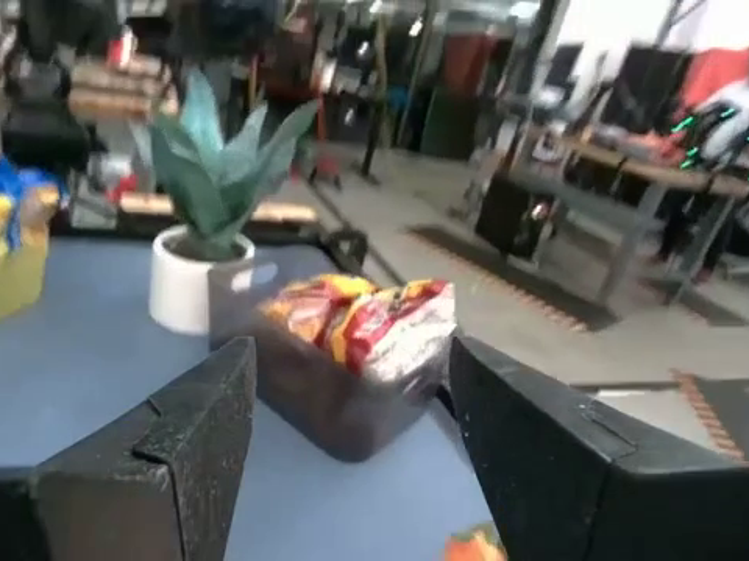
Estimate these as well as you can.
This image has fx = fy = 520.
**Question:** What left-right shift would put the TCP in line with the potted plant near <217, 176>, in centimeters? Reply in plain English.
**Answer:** The side-to-side move that centers the gripper on the potted plant near <217, 176> is 9cm to the left.

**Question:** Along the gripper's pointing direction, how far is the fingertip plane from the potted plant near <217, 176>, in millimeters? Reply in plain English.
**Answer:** The forward distance from the fingertips along the approach axis to the potted plant near <217, 176> is 338mm.

